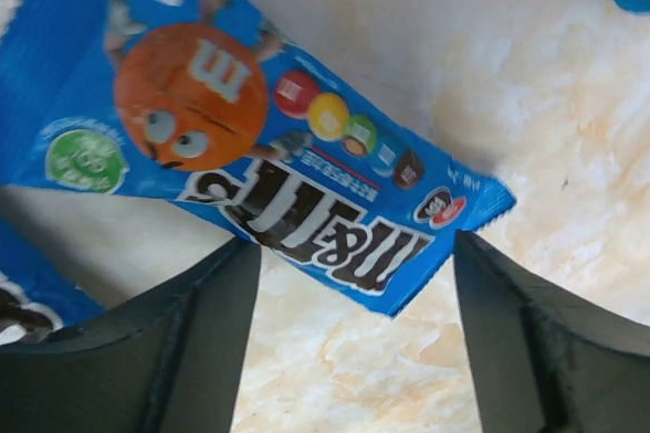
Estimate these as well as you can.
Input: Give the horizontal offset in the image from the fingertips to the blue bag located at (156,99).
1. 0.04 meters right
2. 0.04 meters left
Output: 2.
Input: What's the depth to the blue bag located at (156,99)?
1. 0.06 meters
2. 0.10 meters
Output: 2.
